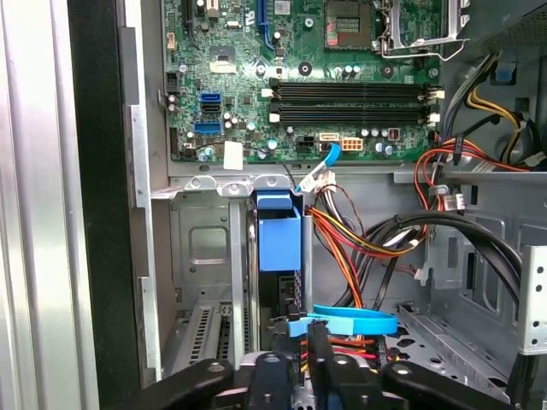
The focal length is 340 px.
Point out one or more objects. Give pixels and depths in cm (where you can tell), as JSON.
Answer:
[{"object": "disk", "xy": [279, 235], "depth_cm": 17.0}, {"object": "blue flat cable", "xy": [350, 323]}]

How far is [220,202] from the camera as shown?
1.054 ft

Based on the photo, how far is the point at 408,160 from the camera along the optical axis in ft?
1.060

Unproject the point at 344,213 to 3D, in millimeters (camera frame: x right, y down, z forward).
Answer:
(70, 4, 329)

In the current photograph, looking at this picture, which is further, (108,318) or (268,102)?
(268,102)

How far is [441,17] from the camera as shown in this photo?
302 mm

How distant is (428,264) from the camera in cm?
28.6

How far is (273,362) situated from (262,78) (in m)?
0.251

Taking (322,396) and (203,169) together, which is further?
(203,169)

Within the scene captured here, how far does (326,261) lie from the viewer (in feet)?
1.102

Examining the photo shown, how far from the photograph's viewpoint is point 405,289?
34.7 centimetres

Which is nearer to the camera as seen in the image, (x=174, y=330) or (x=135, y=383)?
(x=135, y=383)

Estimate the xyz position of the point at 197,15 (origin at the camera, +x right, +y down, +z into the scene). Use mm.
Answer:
(-66, -166, 288)

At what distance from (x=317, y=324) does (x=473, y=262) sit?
0.202 metres

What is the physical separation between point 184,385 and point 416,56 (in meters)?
0.324

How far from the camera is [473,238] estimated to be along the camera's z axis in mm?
244

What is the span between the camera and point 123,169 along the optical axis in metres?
0.145

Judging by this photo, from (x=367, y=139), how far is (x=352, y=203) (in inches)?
2.45
